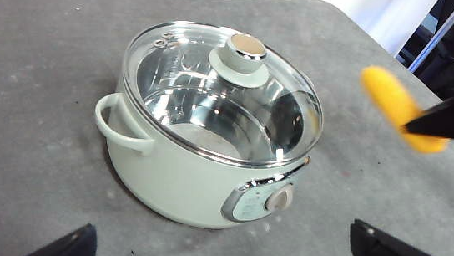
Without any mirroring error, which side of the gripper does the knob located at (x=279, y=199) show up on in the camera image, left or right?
right
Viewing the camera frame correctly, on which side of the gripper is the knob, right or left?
right
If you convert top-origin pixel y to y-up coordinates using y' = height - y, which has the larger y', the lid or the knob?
the lid
